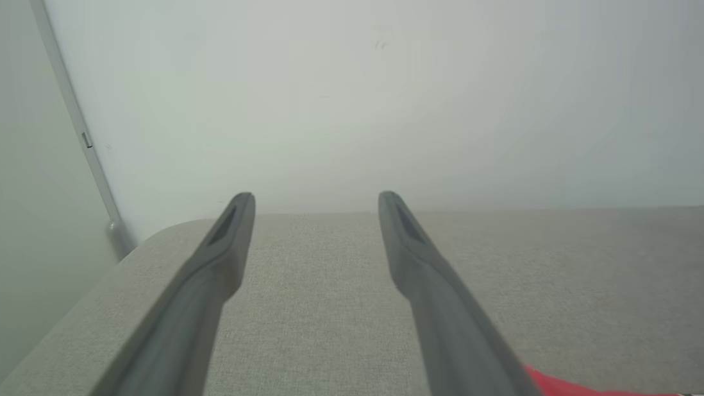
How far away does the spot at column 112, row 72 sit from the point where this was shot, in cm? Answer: Its depth is about 59.3 cm.
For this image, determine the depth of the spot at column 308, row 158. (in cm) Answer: The spot at column 308, row 158 sits about 67.2 cm away.
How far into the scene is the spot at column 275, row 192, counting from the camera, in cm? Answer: 71.3 cm or so.
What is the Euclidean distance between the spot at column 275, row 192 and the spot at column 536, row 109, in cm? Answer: The distance is about 56.2 cm.
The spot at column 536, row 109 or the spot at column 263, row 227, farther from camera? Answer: The spot at column 536, row 109.
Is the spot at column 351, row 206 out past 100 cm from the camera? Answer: No.
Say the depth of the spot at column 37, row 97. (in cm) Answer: The spot at column 37, row 97 sits about 52.9 cm away.
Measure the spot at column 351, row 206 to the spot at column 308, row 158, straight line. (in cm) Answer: Approximately 14.8 cm.
